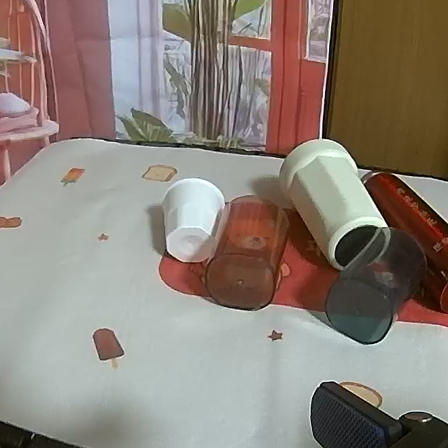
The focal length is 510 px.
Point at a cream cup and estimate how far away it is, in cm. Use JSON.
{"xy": [335, 204], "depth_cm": 46.3}
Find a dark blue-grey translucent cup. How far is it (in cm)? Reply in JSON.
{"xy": [376, 292], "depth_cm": 36.9}
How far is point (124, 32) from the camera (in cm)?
80.9
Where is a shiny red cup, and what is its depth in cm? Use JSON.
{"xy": [430, 241], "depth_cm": 43.4}
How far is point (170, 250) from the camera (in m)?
0.493
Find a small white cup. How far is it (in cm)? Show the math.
Position in the image: (189, 219)
Edge pixels: (194, 177), (194, 262)
Size in pixels = 262 − 177 = 85 px
Actual size ≈ 8.7 cm
Distance from the camera = focal length × actual size ÷ size in pixels = 510 × 8.7 ÷ 85 = 52.2 cm
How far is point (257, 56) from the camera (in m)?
0.810
